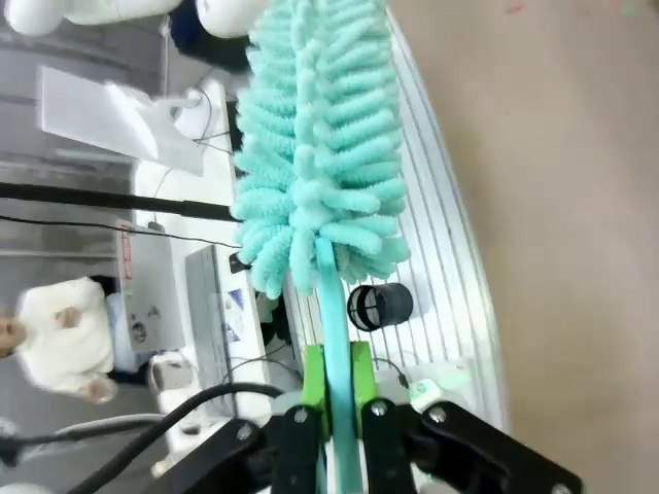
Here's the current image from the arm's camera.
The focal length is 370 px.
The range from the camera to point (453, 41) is 47.9 centimetres.
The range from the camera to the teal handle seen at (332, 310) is 13.4 centimetres.
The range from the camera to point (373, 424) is 9.6 centimetres.
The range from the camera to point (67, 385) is 113.7 centimetres.
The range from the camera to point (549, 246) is 40.2 centimetres.
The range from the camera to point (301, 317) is 81.4 centimetres.
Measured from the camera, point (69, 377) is 114.7 centimetres away.
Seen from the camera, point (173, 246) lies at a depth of 98.5 centimetres.
